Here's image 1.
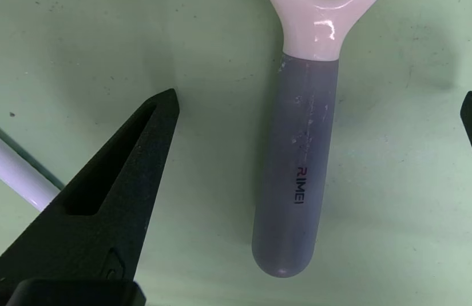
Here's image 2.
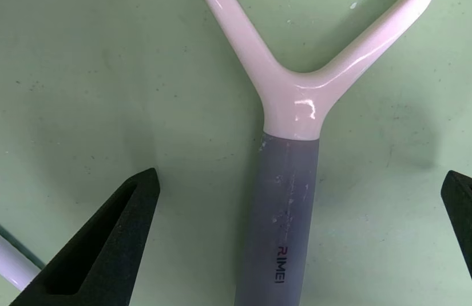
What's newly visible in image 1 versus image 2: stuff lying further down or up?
Down.
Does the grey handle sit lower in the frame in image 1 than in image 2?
No.
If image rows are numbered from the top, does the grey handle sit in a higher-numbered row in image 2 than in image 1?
Yes.
